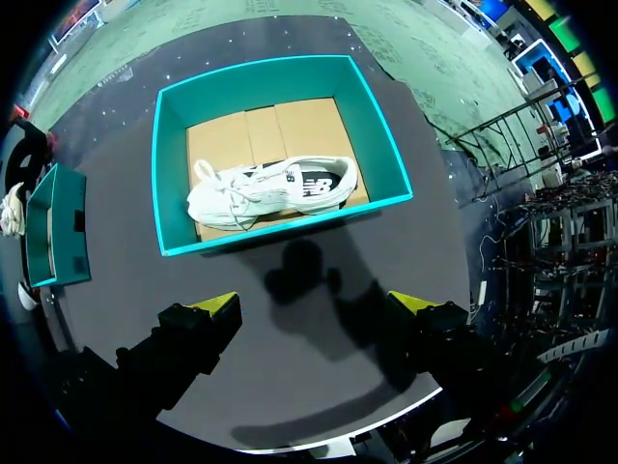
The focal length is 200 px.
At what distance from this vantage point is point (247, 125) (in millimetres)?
387

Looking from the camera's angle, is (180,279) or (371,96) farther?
(180,279)

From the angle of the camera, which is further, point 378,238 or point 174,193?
point 378,238

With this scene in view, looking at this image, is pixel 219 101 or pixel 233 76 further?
pixel 219 101

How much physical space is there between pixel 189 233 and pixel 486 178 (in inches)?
93.46

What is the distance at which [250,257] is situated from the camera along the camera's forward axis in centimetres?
36.7

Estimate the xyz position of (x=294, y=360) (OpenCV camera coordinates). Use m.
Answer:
(-0.038, 0.284, 0.354)

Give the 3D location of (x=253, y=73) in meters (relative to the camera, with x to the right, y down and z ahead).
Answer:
(-0.110, -0.272, 0.291)

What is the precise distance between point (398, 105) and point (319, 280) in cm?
49.8

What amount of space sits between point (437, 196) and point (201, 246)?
519 mm

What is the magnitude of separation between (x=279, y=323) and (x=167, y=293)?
24.5 centimetres

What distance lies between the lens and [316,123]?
412 mm

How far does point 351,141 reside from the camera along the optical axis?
0.414 m

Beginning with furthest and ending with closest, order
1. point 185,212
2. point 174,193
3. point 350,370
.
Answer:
point 350,370 → point 185,212 → point 174,193

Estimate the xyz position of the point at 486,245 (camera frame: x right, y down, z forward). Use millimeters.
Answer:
(1629, 210, 1414)

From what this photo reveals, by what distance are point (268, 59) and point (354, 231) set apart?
37.1 centimetres

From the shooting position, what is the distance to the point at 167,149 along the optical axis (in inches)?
10.52

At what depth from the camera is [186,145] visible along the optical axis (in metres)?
0.361

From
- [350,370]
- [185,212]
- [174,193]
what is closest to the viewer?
[174,193]

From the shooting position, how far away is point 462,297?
0.439 meters

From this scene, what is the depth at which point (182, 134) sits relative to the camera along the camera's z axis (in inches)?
13.28

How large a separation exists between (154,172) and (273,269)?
0.266 metres

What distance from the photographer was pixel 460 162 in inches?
57.07
